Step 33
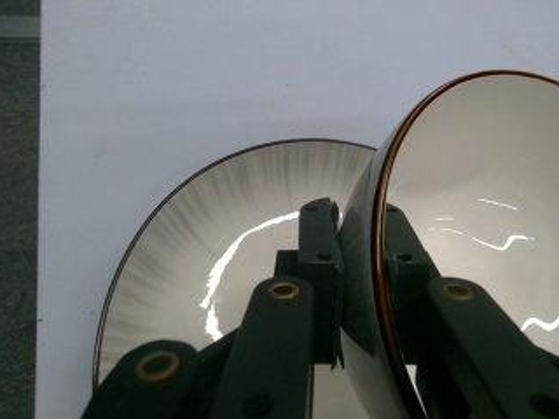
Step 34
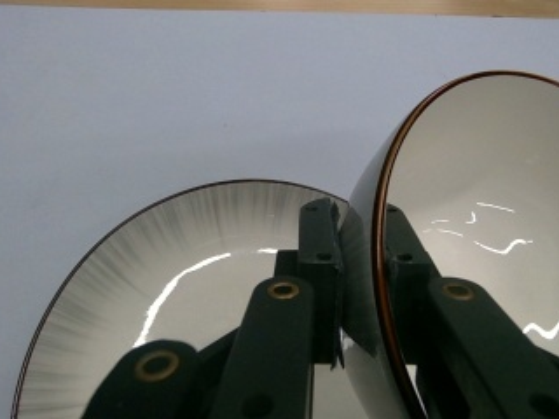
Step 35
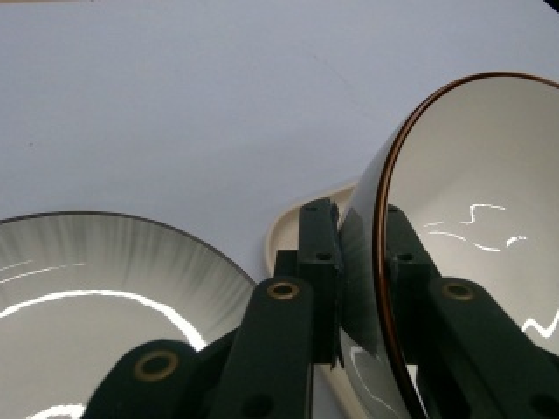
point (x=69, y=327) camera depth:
17.0 cm
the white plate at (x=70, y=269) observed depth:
17.6 cm
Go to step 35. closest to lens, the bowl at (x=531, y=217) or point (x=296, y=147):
the bowl at (x=531, y=217)
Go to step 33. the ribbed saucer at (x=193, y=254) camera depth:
16.7 cm
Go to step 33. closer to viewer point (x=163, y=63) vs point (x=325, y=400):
point (x=325, y=400)
